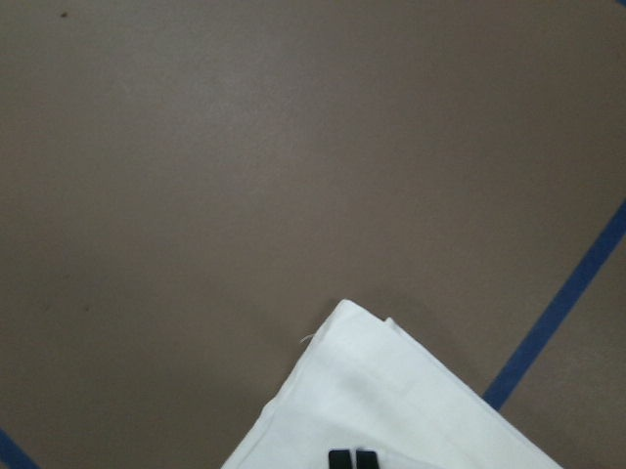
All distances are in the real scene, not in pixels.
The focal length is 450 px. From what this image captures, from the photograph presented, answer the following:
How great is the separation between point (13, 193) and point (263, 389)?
172mm

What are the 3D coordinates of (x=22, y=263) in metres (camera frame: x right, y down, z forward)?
(-0.154, 0.016, 0.237)

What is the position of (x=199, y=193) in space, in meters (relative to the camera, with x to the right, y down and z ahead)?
(-0.062, -0.021, 0.242)

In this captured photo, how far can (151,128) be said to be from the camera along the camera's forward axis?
25.1cm

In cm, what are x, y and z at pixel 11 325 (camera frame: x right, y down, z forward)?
(-15.5, 4.8, 23.1)

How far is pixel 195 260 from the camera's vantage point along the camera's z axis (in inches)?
9.23

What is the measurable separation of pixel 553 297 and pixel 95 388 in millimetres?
231

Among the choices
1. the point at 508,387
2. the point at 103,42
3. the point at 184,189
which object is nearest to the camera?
the point at 508,387

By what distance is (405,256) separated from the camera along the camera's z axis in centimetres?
23.1

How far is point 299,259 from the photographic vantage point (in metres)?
0.23

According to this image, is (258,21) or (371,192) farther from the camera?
(258,21)

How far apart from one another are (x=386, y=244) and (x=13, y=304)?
0.641ft

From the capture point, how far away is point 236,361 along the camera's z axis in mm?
223

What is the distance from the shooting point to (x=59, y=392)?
223 millimetres

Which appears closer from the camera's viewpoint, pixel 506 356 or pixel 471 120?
pixel 506 356

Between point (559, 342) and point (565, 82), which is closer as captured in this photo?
point (559, 342)

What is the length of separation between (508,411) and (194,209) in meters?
0.18

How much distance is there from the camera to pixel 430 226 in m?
0.23

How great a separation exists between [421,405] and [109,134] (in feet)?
0.71

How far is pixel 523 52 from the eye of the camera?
9.94 inches

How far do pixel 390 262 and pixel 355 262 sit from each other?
0.059 feet

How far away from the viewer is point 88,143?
0.821ft

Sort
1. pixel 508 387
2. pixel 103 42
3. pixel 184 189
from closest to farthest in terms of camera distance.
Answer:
pixel 508 387 → pixel 184 189 → pixel 103 42
